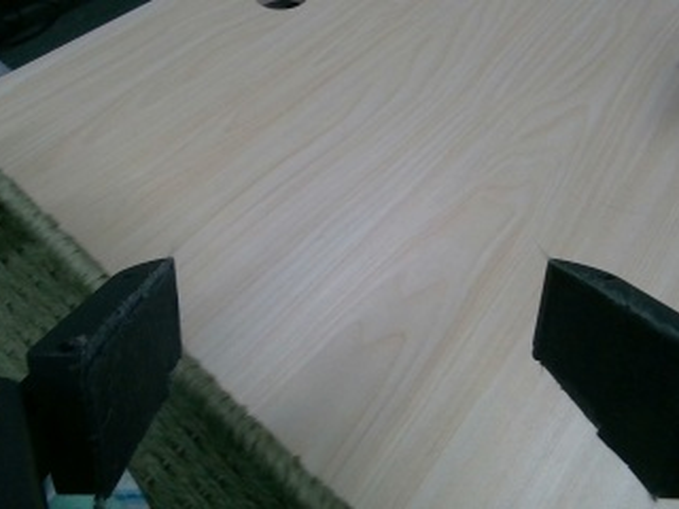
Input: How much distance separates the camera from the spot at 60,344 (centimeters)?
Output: 6.2cm.
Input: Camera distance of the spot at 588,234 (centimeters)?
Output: 28.7cm.
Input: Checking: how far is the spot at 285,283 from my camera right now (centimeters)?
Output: 25.9cm.
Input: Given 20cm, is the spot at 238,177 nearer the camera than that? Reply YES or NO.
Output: NO.
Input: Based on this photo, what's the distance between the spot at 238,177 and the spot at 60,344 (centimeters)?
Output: 24.7cm.
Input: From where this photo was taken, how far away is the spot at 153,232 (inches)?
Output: 10.8in.
